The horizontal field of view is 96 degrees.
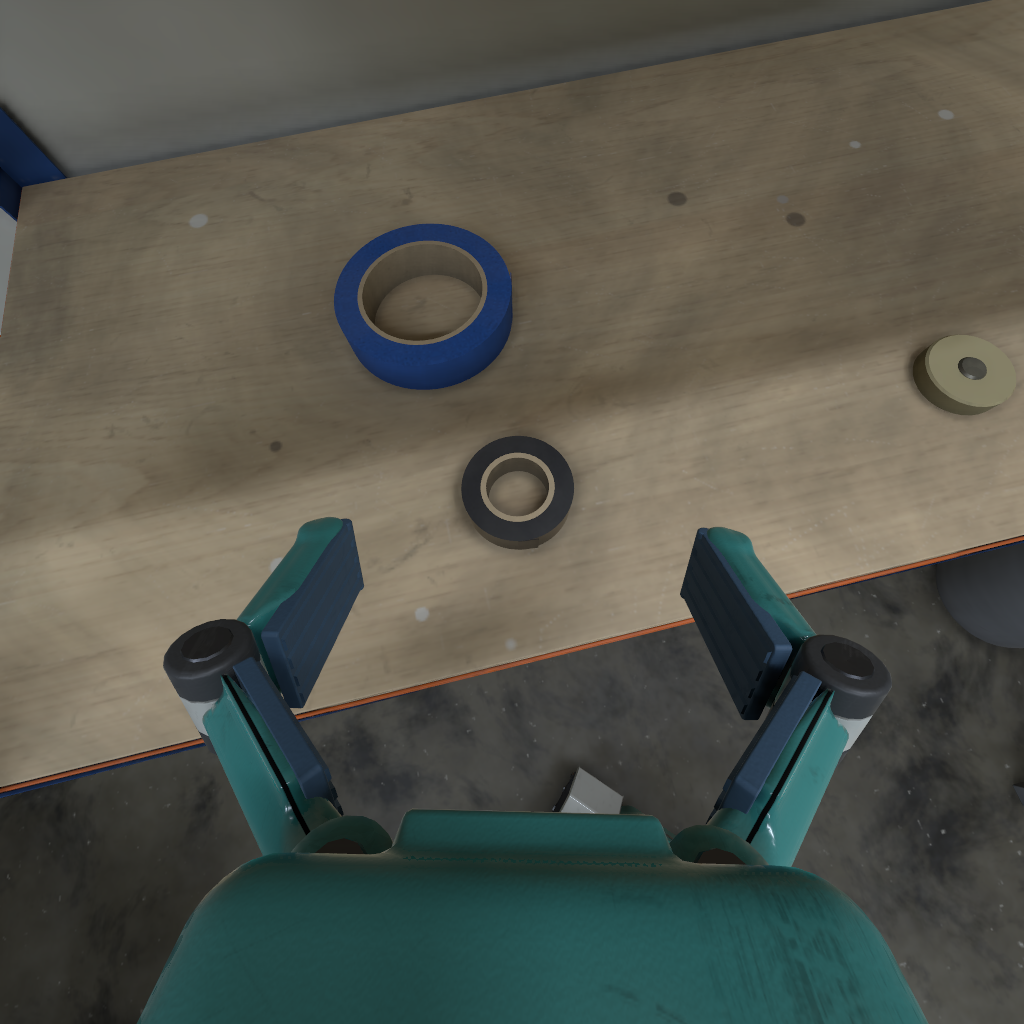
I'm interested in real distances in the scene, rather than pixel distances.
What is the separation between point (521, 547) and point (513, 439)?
62 millimetres

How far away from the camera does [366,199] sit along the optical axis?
0.35 metres

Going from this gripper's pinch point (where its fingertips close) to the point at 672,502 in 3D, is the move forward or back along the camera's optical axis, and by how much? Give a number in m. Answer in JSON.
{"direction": "forward", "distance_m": 0.132}

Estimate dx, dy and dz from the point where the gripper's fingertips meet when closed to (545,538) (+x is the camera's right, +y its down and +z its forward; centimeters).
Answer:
(1.5, 0.2, 11.8)

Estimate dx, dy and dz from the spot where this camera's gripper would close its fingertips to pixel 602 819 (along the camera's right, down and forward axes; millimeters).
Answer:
(8, 25, -80)

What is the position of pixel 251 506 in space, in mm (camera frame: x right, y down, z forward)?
(-156, -3, 275)

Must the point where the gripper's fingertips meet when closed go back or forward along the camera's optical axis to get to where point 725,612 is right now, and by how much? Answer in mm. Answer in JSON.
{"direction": "back", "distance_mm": 25}

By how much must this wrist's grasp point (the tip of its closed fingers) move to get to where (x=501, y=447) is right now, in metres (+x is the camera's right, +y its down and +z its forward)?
(-0.009, -0.049, 0.125)

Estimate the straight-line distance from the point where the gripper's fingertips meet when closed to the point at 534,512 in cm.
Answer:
11.3

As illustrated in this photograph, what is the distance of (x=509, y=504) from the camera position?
0.886 ft

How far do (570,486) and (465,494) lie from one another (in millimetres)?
58

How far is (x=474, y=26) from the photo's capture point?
1.138 ft

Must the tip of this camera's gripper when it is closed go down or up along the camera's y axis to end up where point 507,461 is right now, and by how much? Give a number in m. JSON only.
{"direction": "up", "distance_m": 0.042}

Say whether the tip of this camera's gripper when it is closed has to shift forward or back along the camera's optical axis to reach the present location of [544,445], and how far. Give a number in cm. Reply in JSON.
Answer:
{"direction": "forward", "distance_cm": 12.5}

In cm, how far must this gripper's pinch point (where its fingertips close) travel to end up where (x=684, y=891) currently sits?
9.4

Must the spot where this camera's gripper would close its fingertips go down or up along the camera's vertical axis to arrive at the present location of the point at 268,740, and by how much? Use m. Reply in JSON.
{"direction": "down", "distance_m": 0.023}

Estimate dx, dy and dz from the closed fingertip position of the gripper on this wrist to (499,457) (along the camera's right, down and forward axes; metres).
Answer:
(-0.010, -0.044, 0.123)

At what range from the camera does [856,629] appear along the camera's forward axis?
114.3 cm

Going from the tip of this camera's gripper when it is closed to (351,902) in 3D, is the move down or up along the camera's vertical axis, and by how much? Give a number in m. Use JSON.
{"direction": "down", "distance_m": 0.025}

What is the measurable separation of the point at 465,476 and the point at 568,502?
2.31 inches
